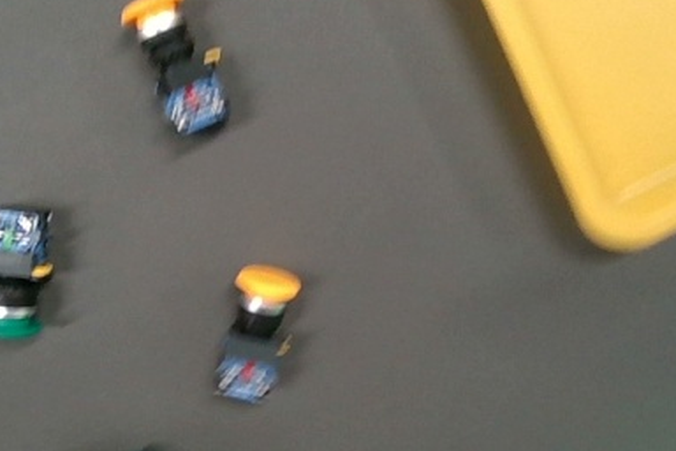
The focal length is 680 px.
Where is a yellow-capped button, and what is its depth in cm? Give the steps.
Location: (271, 282)
Endpoints: (239, 273), (297, 293)
Apparent size = √((297 − 239)² + (293 − 273)²) = 61 px
Actual size ≈ 3.8 cm
Depth = focal length × actual size / apparent size = 680 × 3.8 / 61 = 42.4 cm
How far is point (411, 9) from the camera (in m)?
0.411
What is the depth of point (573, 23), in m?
0.412
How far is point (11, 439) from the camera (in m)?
0.460
